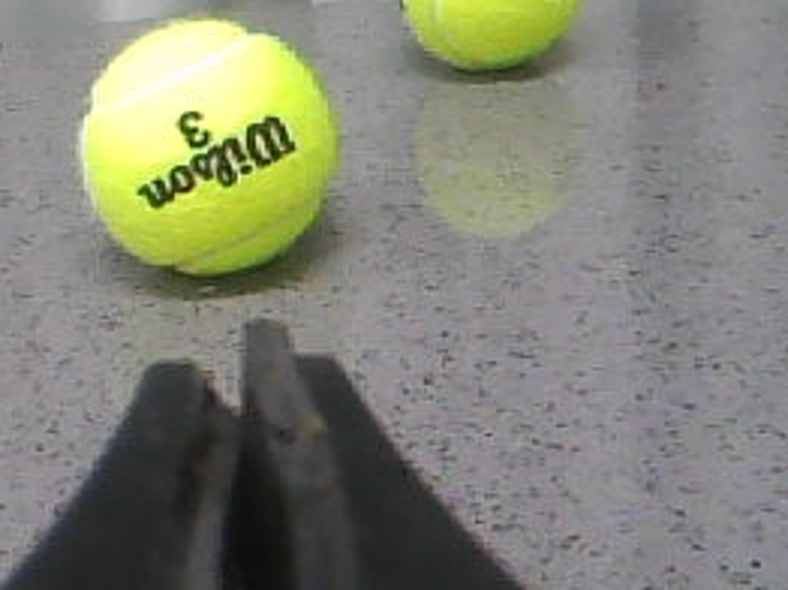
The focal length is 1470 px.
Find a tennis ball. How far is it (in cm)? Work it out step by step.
Pixel: (209, 139)
Opposite edges: (87, 112), (327, 183)
Apparent span = √((327 - 87)² + (183 - 112)²) = 250 px
Actual span ≈ 6.5 cm
Depth = focal length · actual span / apparent span = 1470 · 6.5 / 250 = 38.2 cm
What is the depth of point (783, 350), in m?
0.332
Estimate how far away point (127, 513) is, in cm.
9.3
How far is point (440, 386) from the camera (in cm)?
33.1
